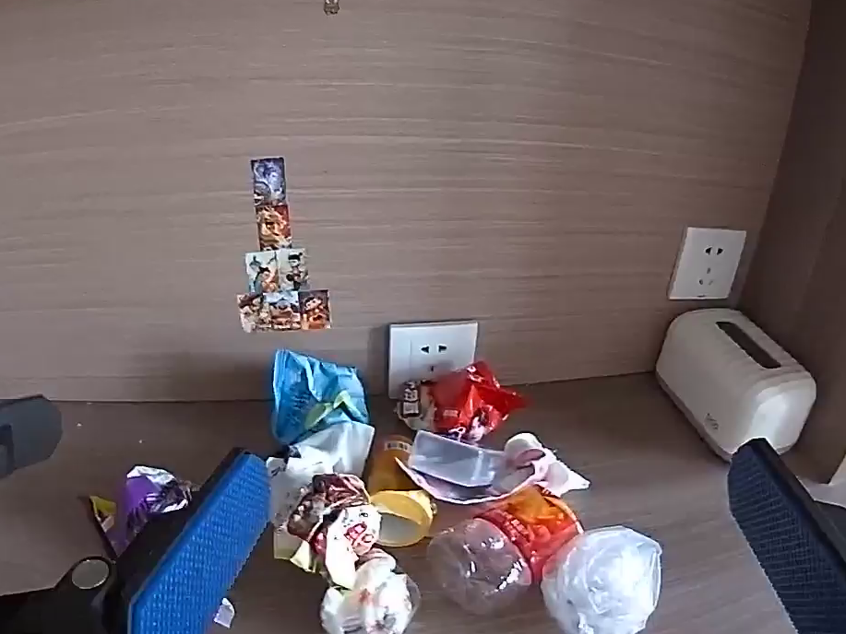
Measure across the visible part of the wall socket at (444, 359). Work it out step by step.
Real size ≈ 8.4 cm
Edge pixels: (389, 362), (475, 358)
Size in the image = sqrt((475 - 389)^2 + (362 - 358)^2) = 86 px
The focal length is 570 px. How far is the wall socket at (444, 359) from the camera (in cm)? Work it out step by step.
Distance from the camera = focal length * real size / size in the image = 570 * 8.4 / 86 = 55.7 cm
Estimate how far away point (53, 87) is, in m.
0.328
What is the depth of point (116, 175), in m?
0.382
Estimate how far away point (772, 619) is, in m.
0.353
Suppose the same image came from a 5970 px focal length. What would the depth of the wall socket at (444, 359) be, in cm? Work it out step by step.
Distance from the camera = focal length * real size / size in the image = 5970 * 8.4 / 86 = 583.1 cm
